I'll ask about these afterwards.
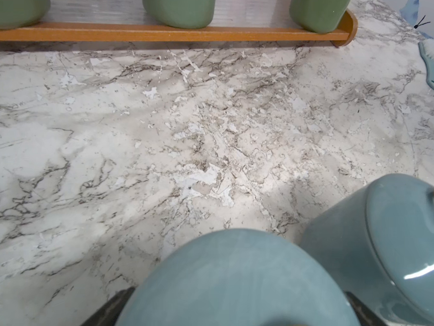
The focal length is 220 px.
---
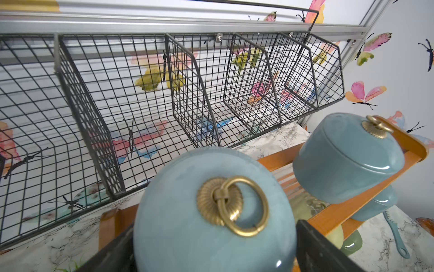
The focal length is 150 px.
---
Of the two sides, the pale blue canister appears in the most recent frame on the right.
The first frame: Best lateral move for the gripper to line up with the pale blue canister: right.
